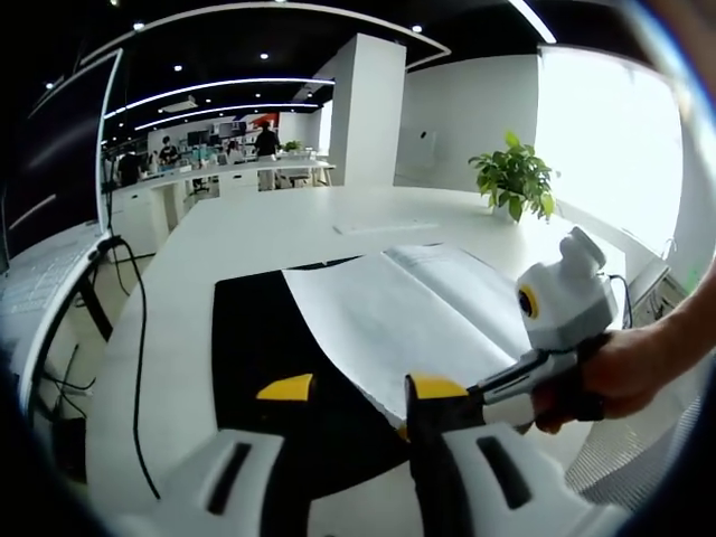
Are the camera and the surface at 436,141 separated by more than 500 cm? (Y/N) N
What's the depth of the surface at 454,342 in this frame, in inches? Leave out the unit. 9.6
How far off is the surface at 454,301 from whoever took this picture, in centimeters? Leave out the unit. 30.8
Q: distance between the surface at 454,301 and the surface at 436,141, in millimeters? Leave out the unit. 3310
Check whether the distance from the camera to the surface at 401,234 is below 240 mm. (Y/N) N
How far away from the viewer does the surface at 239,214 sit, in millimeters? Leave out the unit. 639
